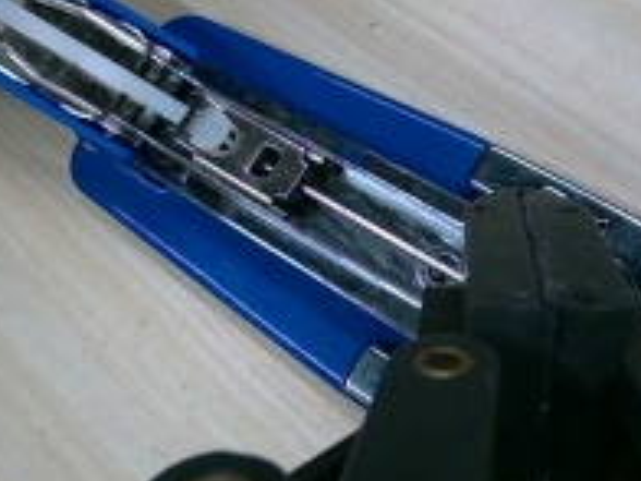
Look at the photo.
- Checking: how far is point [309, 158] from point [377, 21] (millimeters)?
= 44
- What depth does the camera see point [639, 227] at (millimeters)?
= 122
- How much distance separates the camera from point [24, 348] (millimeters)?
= 176
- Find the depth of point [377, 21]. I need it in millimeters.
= 165
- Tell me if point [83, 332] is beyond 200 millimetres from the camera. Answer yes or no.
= No.
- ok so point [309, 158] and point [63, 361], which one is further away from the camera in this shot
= point [63, 361]
